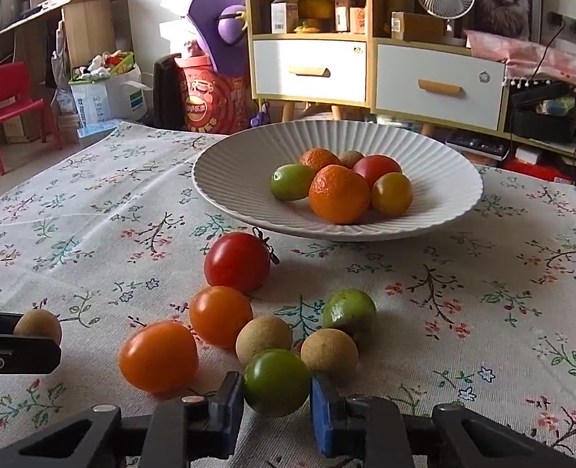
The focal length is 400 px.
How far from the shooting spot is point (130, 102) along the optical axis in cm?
152.4

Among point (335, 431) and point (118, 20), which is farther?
point (118, 20)

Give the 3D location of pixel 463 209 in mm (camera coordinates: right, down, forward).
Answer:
(103, -16, 221)

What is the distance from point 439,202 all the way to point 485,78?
0.888 metres

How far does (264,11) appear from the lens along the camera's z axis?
1135mm

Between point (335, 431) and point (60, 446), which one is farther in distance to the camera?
point (335, 431)

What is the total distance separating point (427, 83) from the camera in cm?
100.7

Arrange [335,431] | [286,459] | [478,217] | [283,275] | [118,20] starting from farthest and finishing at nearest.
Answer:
[118,20], [478,217], [283,275], [286,459], [335,431]

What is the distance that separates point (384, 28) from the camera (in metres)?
1.045

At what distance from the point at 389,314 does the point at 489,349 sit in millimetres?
56

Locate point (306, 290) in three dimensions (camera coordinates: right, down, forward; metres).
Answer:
(0.010, 0.032, 0.227)

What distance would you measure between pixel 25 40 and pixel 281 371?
2284mm

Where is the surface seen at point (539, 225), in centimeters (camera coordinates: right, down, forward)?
(20.5, -1.3, 28.4)

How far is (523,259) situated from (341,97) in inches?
39.34

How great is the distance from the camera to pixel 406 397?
0.515 ft

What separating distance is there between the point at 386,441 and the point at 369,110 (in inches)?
48.98

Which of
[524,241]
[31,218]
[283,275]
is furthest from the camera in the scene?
[31,218]

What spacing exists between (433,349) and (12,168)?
1.926 metres

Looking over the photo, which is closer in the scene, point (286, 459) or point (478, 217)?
point (286, 459)

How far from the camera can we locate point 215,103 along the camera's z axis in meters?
1.364

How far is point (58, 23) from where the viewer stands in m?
1.403

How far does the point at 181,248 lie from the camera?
0.889 ft

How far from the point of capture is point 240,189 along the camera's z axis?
284 millimetres
